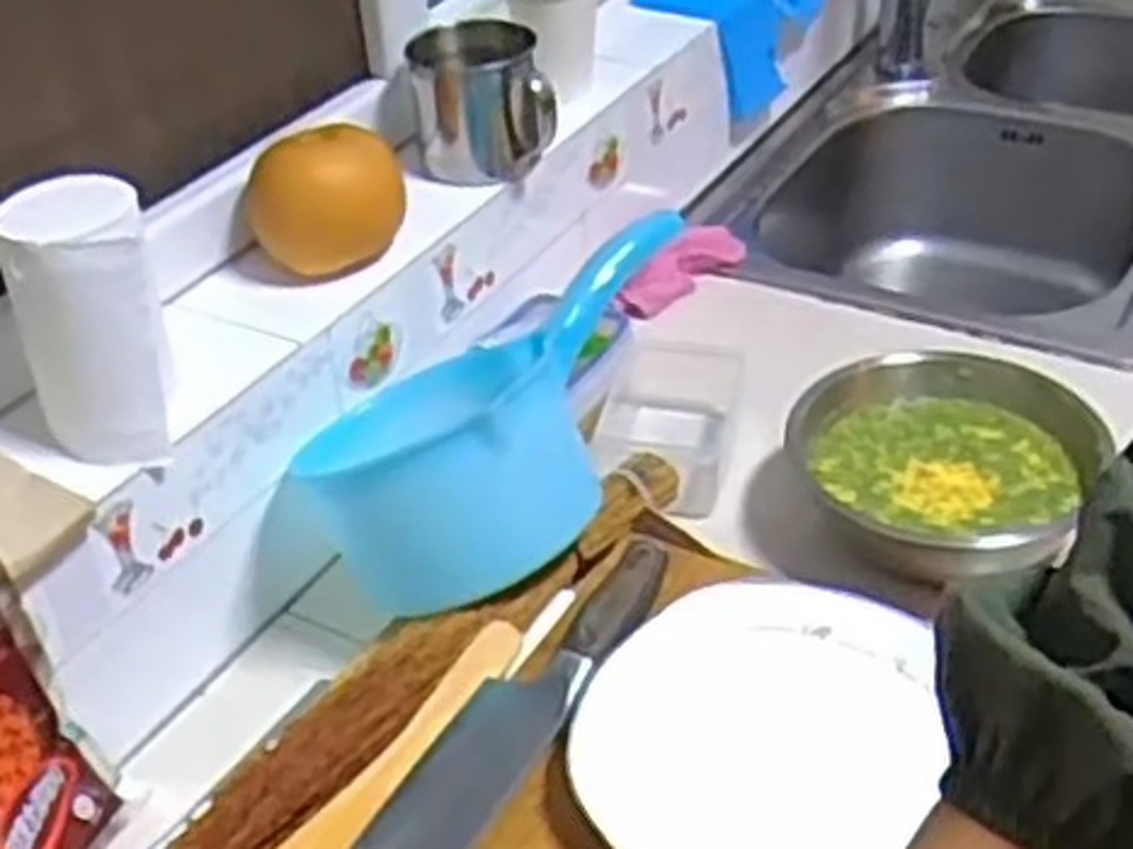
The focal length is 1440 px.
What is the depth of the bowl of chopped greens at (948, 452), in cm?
86.8
